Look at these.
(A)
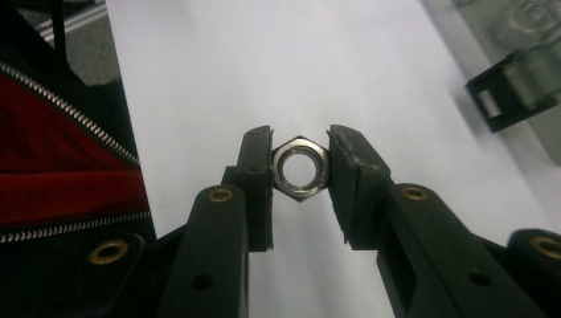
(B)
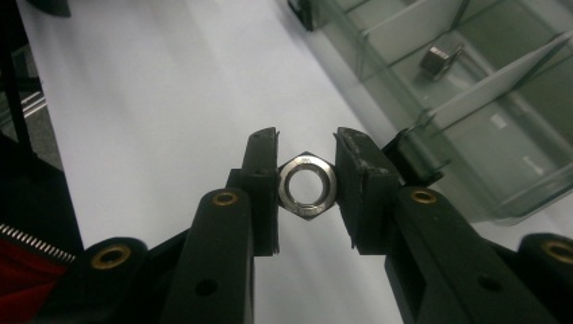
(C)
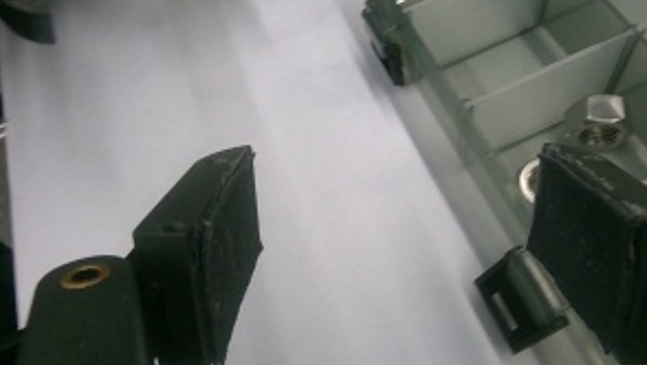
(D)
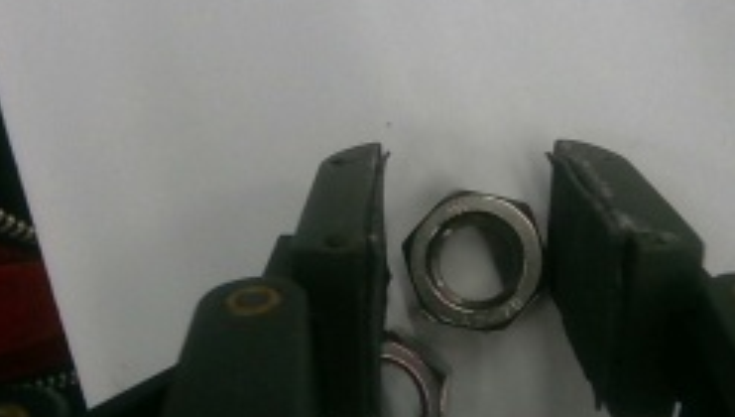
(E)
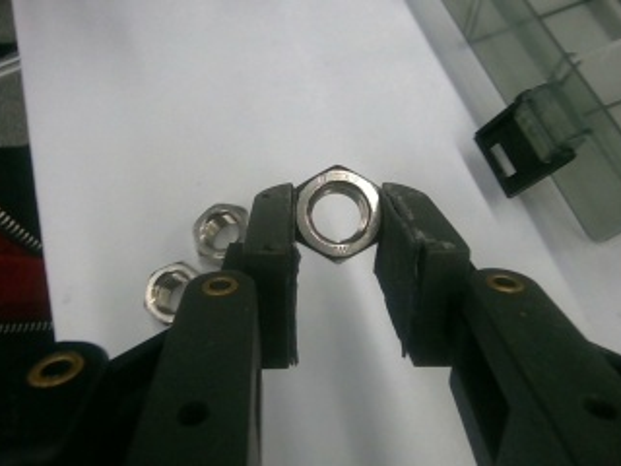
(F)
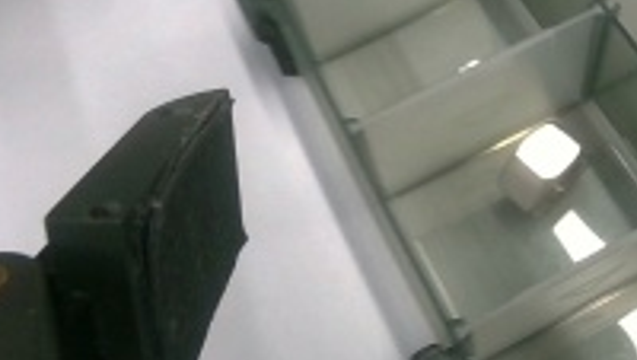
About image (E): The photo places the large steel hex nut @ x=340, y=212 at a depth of 6.3 inches.
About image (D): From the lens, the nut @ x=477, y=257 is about 4.3 inches away.
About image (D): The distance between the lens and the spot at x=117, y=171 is 4.9 inches.
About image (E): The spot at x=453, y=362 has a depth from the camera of 3.1 inches.
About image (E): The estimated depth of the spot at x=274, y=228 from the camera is 3.2 inches.
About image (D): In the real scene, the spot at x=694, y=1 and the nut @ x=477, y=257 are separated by 2.3 inches, point to point.
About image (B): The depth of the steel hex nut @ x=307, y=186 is 6.4 inches.
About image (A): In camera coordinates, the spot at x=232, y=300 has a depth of 1.8 inches.
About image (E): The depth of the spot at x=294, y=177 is 6.6 inches.
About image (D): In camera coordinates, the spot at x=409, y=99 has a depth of 4.5 inches.
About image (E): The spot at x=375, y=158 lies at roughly 6.5 inches from the camera.
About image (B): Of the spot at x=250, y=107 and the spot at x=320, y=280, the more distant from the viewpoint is the spot at x=250, y=107.
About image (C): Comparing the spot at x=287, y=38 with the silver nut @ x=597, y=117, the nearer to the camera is the silver nut @ x=597, y=117.
